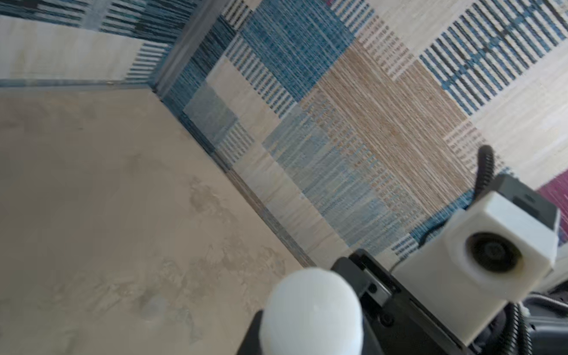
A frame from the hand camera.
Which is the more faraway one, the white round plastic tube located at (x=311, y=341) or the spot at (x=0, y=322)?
The spot at (x=0, y=322) is deeper.
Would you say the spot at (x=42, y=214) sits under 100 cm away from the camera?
yes
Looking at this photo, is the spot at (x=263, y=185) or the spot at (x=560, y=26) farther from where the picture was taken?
The spot at (x=263, y=185), by depth.
